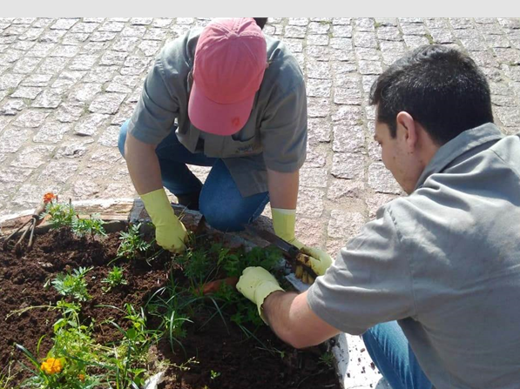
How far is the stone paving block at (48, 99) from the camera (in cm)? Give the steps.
Endpoints: (30, 105), (61, 89)
True size ≈ 28.2 cm
Size in the image = √((61 - 30)² + (105 - 89)²) = 35 px
Focal length ≈ 580 px
Distance from the camera = focal length · true size / size in the image = 580 · 28.2 / 35 = 467.3 cm
